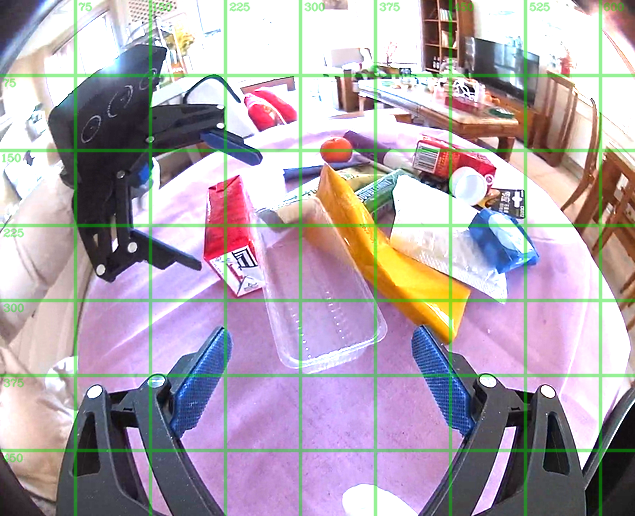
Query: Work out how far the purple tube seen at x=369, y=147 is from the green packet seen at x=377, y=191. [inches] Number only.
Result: 3.9
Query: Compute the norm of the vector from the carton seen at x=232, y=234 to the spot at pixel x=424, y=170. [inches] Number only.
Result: 7.4
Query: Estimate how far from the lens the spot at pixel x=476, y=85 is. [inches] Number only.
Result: 46.6
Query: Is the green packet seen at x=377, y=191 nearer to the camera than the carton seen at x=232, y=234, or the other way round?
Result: carton
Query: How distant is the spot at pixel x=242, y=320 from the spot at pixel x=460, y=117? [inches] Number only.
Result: 66.0
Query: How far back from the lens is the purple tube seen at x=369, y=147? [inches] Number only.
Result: 10.5
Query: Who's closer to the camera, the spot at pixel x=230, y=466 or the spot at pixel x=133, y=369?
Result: spot at pixel x=230, y=466
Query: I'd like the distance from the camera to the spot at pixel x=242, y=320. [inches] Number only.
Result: 6.6
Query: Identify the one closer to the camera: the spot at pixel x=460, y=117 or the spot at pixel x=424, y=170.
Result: spot at pixel x=424, y=170
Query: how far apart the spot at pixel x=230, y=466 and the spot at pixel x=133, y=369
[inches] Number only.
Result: 4.6
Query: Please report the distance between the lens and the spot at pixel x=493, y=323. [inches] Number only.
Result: 5.6
